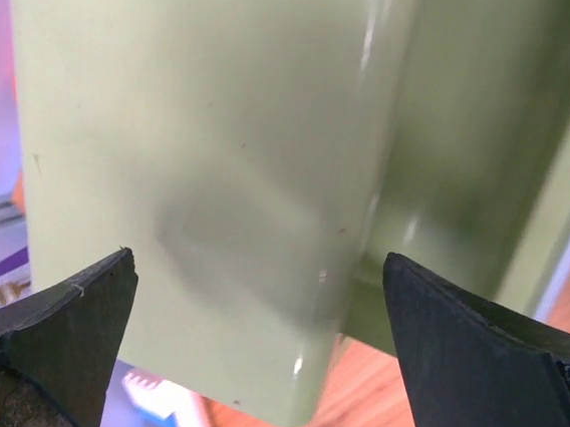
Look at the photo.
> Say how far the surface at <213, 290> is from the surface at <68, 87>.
9.3cm or so.
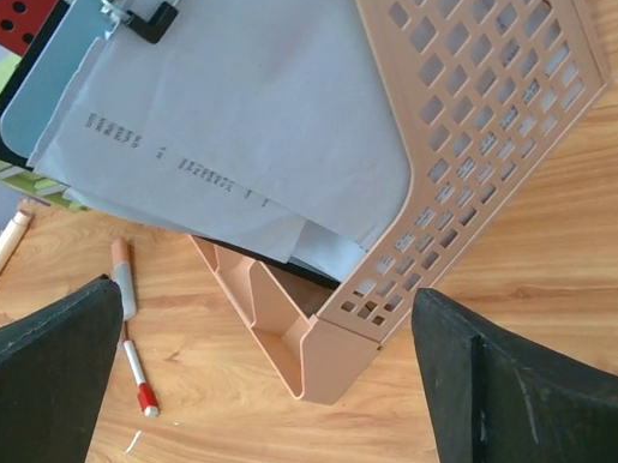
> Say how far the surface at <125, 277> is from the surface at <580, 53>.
53.8cm or so.
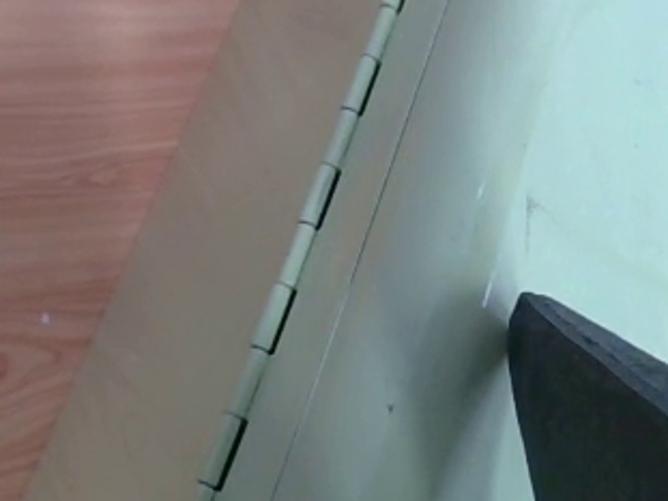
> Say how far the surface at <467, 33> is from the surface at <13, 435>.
21.5cm or so.
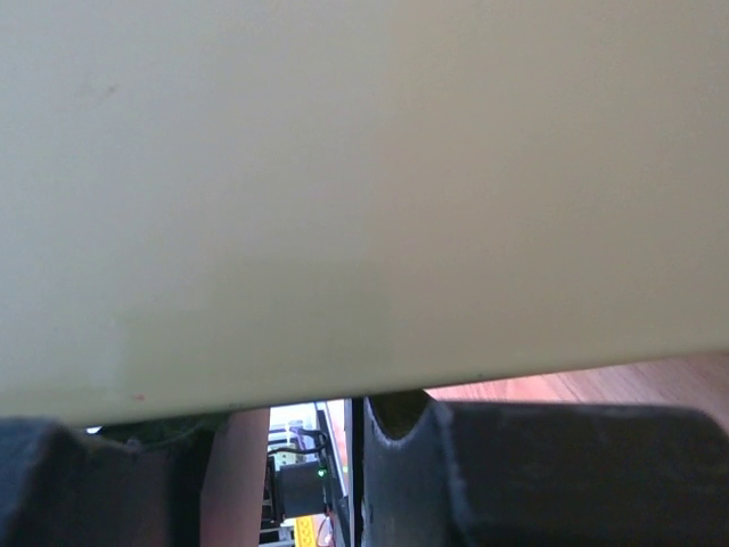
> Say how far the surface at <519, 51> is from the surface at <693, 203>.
3.6cm or so.
